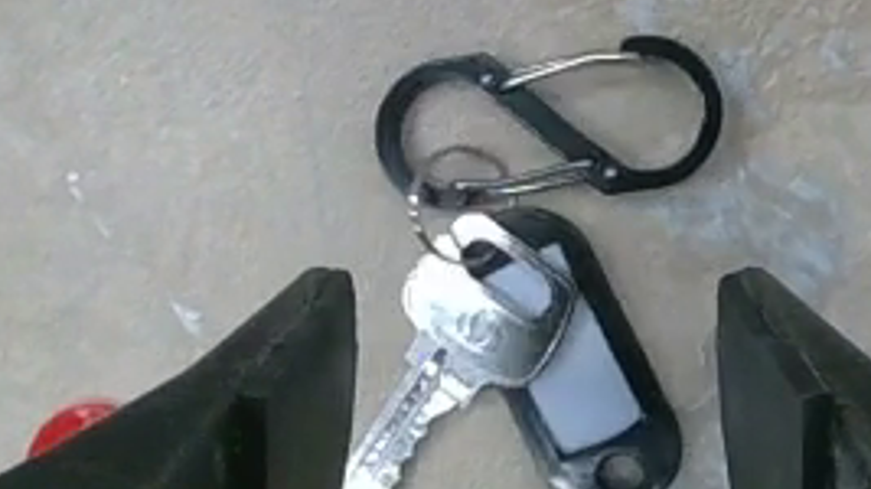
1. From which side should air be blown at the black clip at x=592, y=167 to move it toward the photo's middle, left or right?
right
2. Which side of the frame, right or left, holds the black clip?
right
